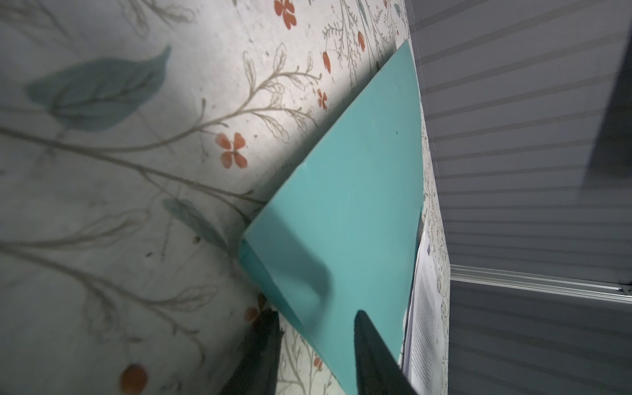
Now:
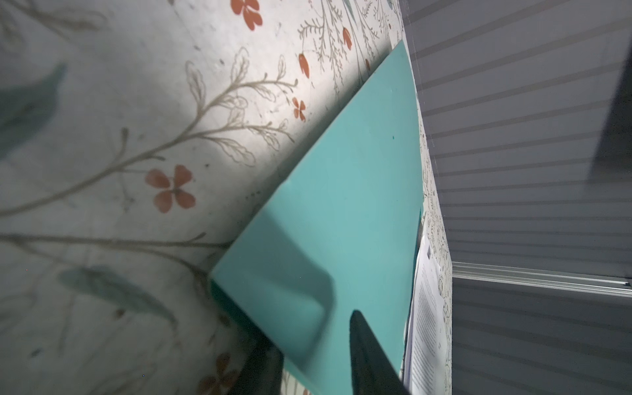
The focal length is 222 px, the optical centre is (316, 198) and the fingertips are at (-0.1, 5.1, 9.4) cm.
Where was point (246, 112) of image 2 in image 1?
[283, 97]
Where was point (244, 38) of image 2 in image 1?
[283, 35]
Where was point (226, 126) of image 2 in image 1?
[269, 106]
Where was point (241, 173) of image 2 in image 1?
[278, 147]
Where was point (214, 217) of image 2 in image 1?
[259, 179]
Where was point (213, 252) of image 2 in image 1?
[258, 208]
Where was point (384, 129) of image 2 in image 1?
[389, 125]
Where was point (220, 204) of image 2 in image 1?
[263, 169]
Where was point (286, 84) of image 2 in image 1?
[312, 77]
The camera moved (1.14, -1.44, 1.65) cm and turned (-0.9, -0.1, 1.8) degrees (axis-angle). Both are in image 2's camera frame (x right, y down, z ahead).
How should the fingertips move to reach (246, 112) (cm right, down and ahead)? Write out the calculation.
Match in image 1: (283, 97)
Lens distortion: small
With the camera's turn undone = (283, 97) rotated by (0.9, 0.1, -1.8) degrees = (280, 94)
Shift in x = 280 - 246 = 34 px
Pixels from centre = 280 - 316 = -36 px
Depth = (focal length * move right - pixels from centre * move ahead) / shift = (222 * 1.14 - (-36) * 1.65) / 34 = (253.08 - (-59.4)) / 34 = 312.48 / 34 = 9.2 cm
Right of the camera ~ -2.9 cm
Down from the camera ~ -3.3 cm
From the fingertips = (right, down, depth) - fingertips = (-2.9, -3.3, 9.2) - (-0.1, 5.1, 9.4) = (-2.8, -8.4, -0.2) cm
Between the fingers? no
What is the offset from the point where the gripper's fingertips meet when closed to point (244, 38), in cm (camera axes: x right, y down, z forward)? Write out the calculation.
Match in image 1: (283, 35)
Lens distortion: small
With the camera's turn undone = (283, 35) rotated by (0.9, 0.1, -1.8) degrees = (278, 31)
Shift in x = 278 - 244 = 34 px
Pixels from centre = 278 - 316 = -38 px
Depth = (focal length * move right - pixels from centre * move ahead) / shift = (222 * 1.14 - (-38) * 1.65) / 34 = (253.08 - (-62.7)) / 34 = 315.78 / 34 = 9.3 cm
Right of the camera ~ -3.0 cm
Down from the camera ~ -6.3 cm
From the fingertips = (right, down, depth) - fingertips = (-3.0, -6.3, 9.3) - (-0.1, 5.1, 9.4) = (-2.9, -11.4, -0.1) cm
Between the fingers? no
